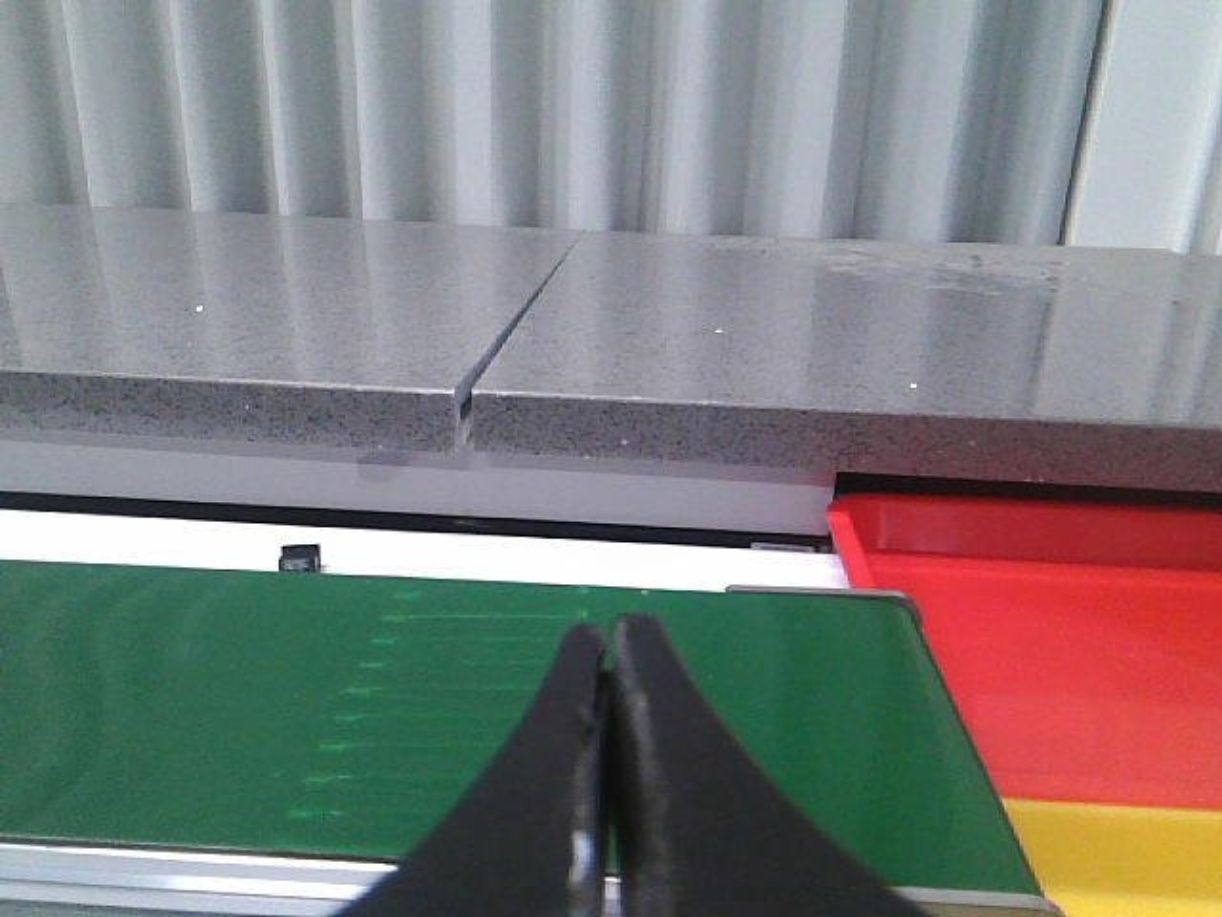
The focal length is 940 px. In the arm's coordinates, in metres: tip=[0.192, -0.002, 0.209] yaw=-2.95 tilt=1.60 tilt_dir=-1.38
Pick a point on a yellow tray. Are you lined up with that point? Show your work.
Yellow tray: at (1110, 860)
Going straight down, the gripper lands: below the picture
Error right in the picture ≈ 0.169 m
Error up in the picture ≈ 0.169 m
Picture right, in the arm's axes = (cos(yaw), sin(yaw)) = (cos(-2.95), sin(-2.95)) = (-0.982, -0.190)
Picture up, in the arm's axes = (-sin(yaw), cos(yaw)) = (0.190, -0.982)
Move = error right × picture right + error up × picture up = 0.169 × (-0.982, -0.190) + 0.169 × (0.190, -0.982) = (-0.134, -0.198) m
Target = tip + move = (0.192, -0.002) + (-0.134, -0.198) = (0.058, -0.200) m
Length of the move = √((-0.134)² + (-0.198)²) = 0.239 m
Lined up (within 0.02 m)? 0.239 ≥ 0.02, so no
